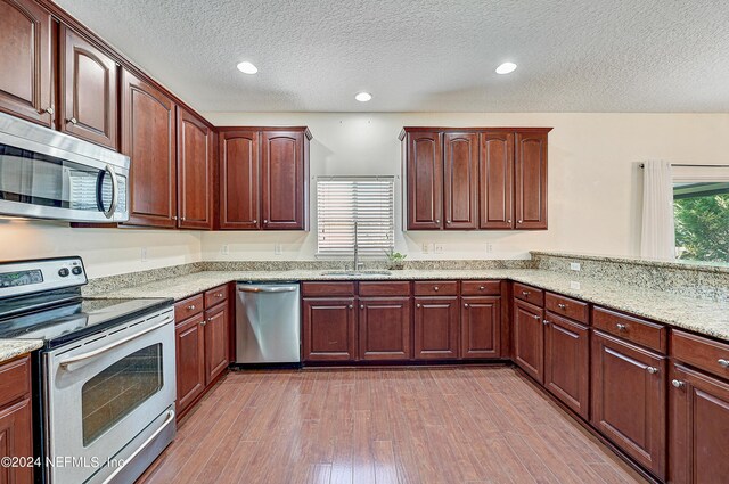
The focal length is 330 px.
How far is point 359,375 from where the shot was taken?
312cm

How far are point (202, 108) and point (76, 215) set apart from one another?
2.51 meters

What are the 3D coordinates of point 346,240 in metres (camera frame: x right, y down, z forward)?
(-0.21, -0.01, 3.85)

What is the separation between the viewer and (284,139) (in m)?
3.46

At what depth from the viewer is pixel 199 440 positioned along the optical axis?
2154 millimetres

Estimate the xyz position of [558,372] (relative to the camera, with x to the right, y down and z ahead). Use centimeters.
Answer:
(149, 100, 249)

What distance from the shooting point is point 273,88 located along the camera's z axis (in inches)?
127

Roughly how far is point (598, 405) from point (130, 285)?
11.6 ft

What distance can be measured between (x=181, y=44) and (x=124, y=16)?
38cm

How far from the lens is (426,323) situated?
3252 millimetres

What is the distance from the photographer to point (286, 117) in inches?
153

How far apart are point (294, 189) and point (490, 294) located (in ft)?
7.51

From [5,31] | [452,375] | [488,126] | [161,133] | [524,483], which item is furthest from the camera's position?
[488,126]

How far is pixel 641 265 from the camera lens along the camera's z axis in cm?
246

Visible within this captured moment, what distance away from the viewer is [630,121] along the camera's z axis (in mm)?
3938

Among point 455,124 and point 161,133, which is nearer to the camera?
point 161,133

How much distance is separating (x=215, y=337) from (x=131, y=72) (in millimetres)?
2119

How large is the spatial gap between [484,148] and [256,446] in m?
3.36

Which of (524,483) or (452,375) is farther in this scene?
(452,375)

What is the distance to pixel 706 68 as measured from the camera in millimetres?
2883

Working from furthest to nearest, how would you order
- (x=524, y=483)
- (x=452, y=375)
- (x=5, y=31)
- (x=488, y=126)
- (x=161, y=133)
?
(x=488, y=126) > (x=452, y=375) > (x=161, y=133) > (x=524, y=483) > (x=5, y=31)

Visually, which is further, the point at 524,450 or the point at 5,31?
the point at 524,450

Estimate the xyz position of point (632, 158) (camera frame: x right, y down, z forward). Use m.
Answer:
(3.25, -1.01, 3.94)
